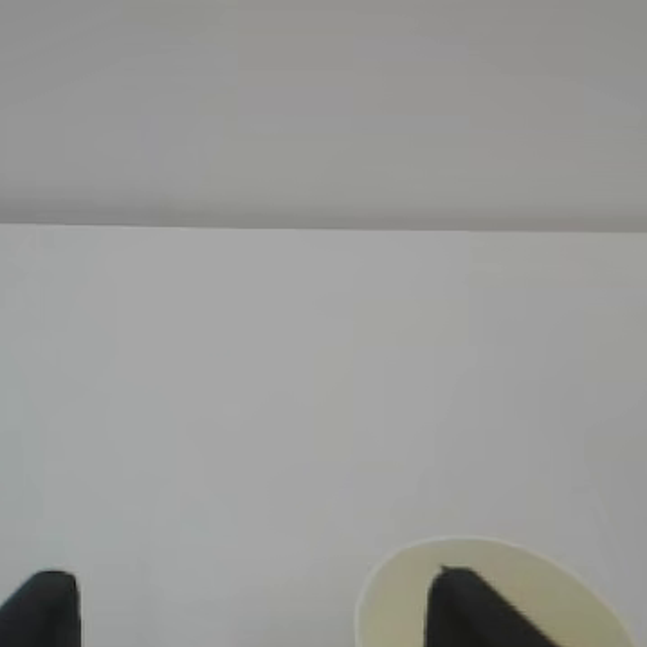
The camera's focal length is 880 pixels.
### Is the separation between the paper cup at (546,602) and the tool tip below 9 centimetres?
no

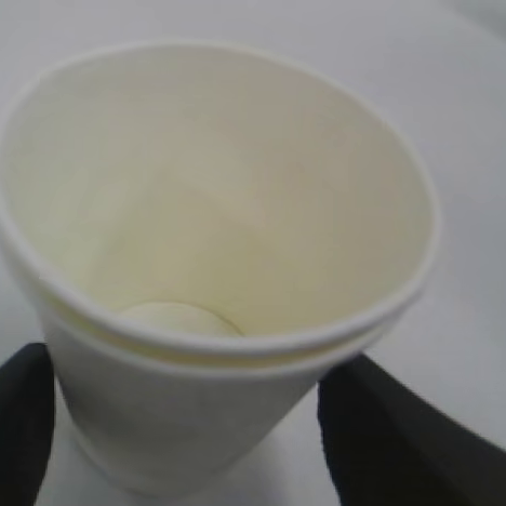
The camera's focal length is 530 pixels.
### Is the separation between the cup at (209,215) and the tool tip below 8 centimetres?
yes

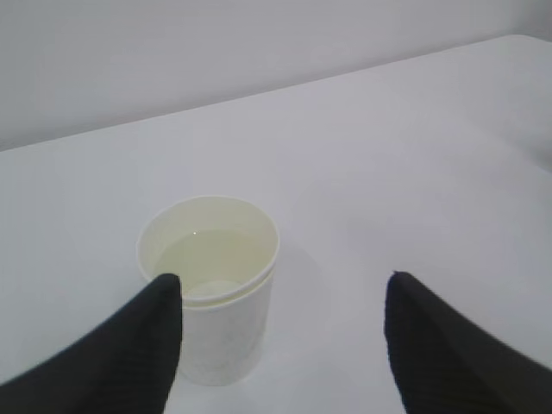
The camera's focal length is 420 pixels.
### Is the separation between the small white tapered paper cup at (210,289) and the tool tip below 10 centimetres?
no

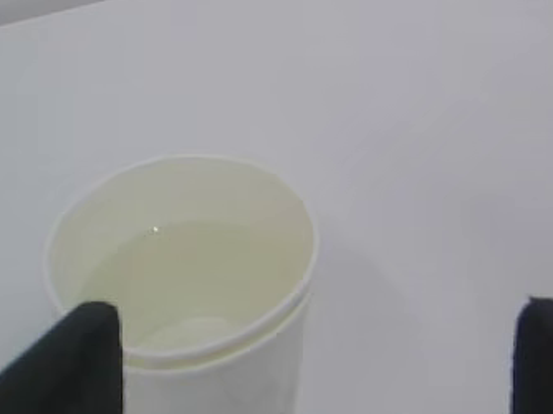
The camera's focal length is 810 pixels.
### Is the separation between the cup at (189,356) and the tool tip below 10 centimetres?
yes

